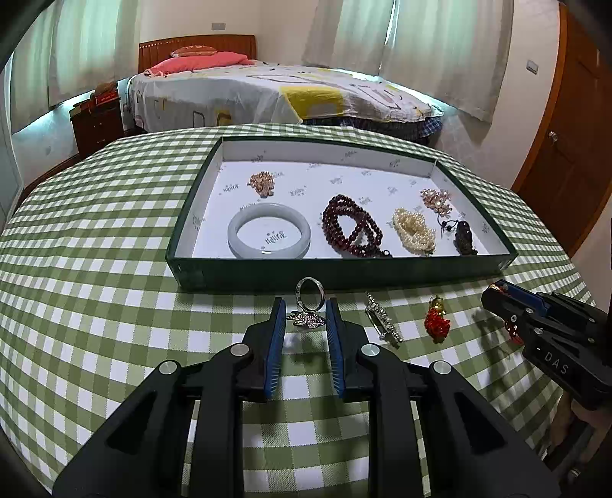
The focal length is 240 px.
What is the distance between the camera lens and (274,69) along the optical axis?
1.08 metres

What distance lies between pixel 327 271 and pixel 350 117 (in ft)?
2.07

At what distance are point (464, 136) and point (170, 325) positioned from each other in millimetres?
1842

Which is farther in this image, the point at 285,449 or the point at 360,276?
the point at 360,276

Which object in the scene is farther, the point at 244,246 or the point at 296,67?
the point at 296,67

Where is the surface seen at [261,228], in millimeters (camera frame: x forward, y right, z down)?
(203, -39, -17)

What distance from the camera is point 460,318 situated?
161 millimetres

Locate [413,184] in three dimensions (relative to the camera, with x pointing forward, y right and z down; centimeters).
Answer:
(31.2, 15.6, -9.3)

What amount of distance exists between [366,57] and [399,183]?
1.71 m

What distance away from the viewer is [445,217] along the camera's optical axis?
26.3 cm

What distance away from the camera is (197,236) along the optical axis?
0.19 m

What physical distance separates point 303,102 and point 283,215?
41.7 centimetres

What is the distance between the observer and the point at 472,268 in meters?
0.18

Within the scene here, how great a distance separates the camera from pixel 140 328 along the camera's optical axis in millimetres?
123

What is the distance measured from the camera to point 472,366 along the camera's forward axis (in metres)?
0.13

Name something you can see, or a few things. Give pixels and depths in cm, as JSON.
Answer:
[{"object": "green tray", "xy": [337, 274], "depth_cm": 15.3}]

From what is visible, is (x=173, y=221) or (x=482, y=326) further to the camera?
(x=173, y=221)

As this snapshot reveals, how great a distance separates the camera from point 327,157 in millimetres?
305
